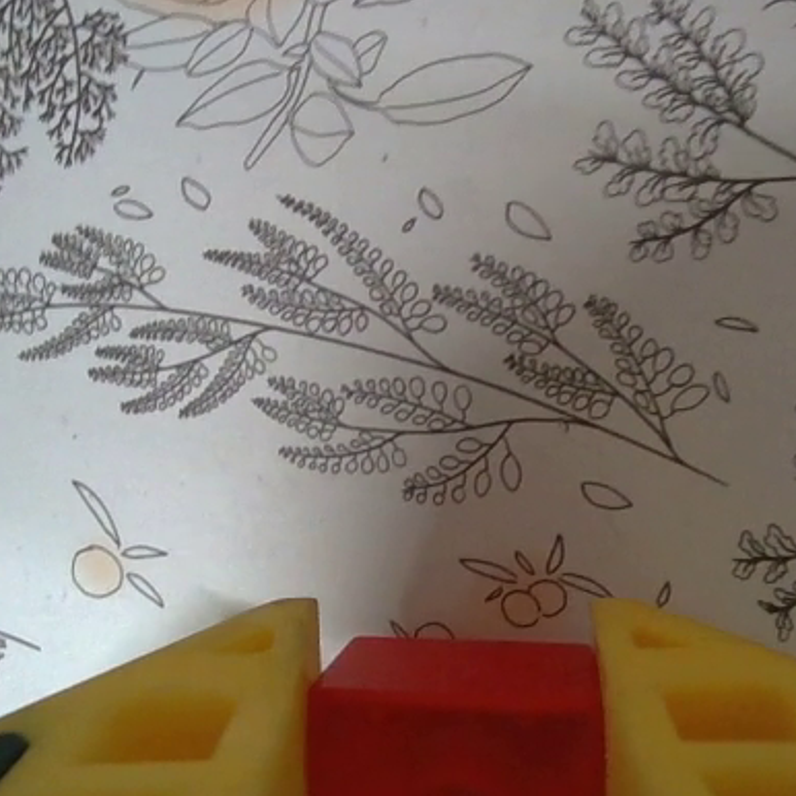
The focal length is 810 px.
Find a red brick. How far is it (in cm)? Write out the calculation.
Position in the image: (456, 731)
Opposite edges: (308, 733), (603, 733)
Apparent size = 603 - 308 = 295 px
Real size ≈ 3.1 cm
Depth = focal length · real size / apparent size = 810 · 3.1 / 295 = 8.5 cm
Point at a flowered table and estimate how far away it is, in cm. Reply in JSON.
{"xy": [394, 252], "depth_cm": 10.9}
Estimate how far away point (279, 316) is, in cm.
11.3
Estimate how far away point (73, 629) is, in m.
0.121
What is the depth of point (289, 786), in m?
0.081
